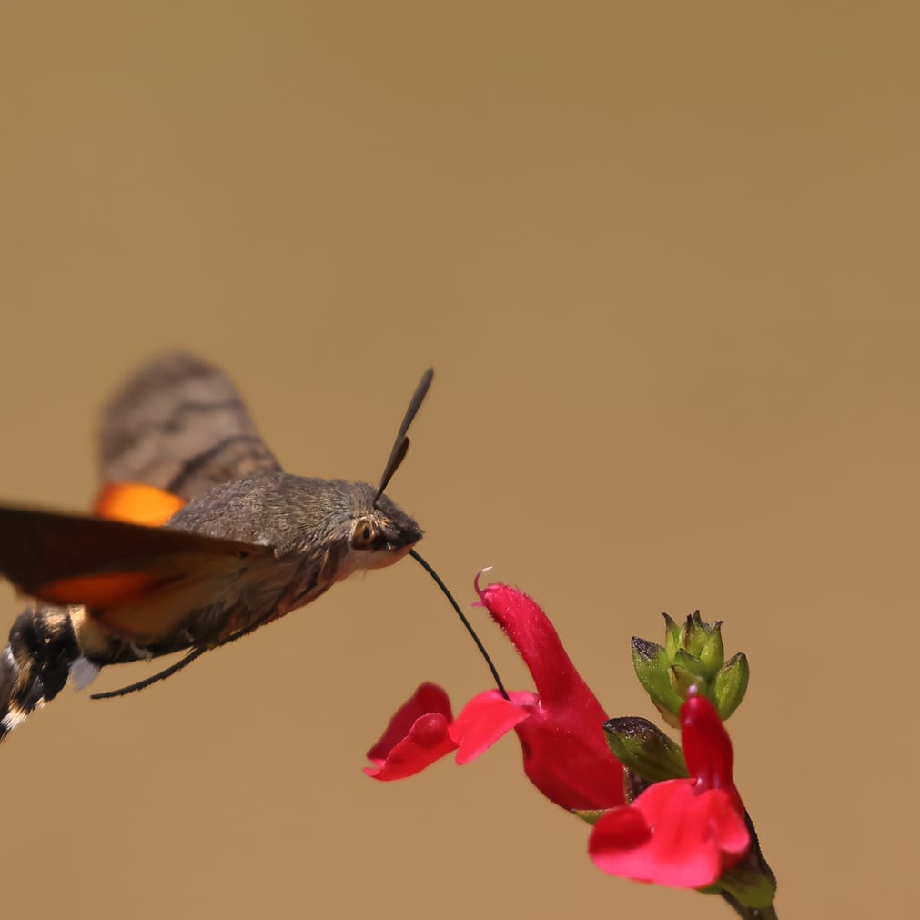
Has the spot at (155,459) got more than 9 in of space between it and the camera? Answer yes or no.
No.
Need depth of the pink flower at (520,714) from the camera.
4.2 in.
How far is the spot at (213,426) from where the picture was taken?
5.7 in.
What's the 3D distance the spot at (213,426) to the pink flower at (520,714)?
1.9 in.
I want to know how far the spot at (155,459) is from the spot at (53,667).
1.1 in.
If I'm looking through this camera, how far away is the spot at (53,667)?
4.8 in.
